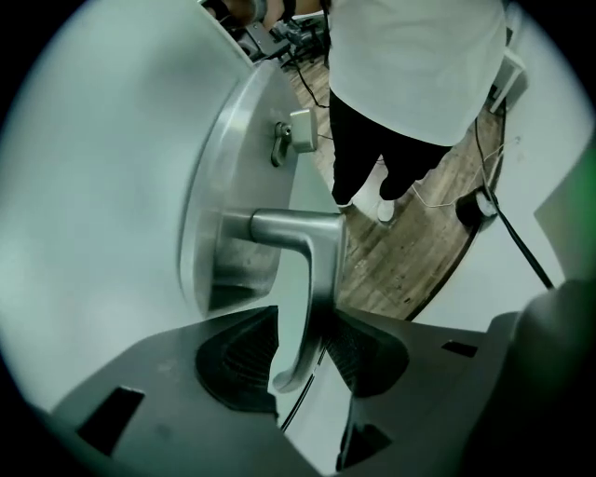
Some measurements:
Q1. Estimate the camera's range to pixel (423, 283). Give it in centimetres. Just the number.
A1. 75.6

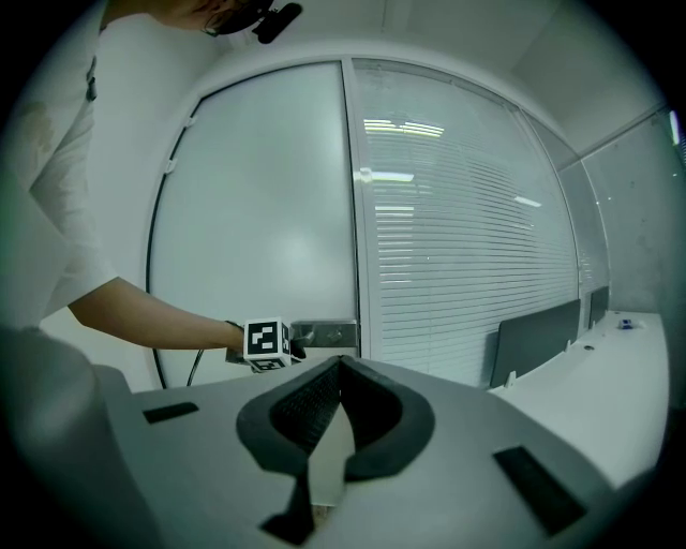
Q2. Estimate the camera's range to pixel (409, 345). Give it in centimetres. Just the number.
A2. 42.0

